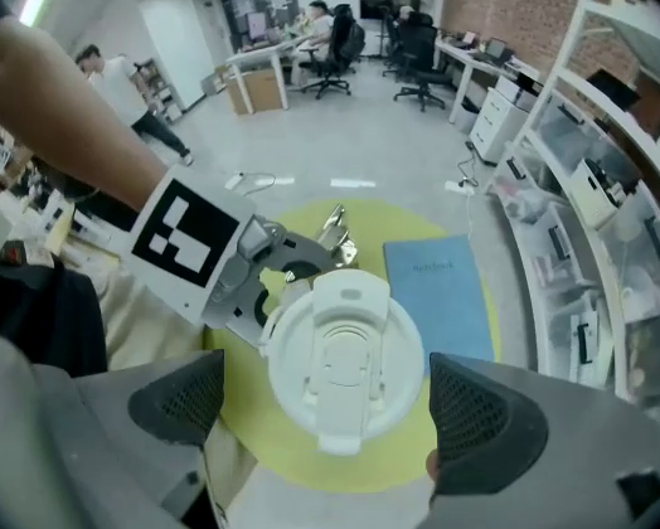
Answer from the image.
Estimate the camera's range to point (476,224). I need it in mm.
Approximately 1133 mm
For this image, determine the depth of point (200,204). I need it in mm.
Approximately 111 mm
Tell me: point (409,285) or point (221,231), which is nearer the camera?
Point (221,231)
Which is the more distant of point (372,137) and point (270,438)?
Point (372,137)
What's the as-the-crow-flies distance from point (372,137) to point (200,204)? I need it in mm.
Approximately 1970 mm
